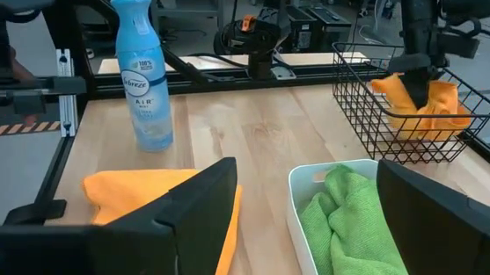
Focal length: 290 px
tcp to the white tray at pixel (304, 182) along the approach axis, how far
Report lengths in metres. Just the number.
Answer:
0.222
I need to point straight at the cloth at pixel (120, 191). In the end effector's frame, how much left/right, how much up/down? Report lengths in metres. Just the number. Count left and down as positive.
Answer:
(0.212, 0.152)
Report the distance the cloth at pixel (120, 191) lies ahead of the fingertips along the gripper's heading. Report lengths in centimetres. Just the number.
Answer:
20.1
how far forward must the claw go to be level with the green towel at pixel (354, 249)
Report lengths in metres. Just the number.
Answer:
0.125
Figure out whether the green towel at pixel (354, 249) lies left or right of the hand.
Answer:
right
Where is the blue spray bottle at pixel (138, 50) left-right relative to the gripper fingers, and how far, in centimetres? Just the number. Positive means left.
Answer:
19.5
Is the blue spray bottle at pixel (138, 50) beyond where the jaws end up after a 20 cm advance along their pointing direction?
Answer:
yes
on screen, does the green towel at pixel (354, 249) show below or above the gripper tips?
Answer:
below
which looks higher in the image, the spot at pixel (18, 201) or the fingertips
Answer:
the fingertips
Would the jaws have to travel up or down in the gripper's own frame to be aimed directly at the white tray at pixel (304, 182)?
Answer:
down
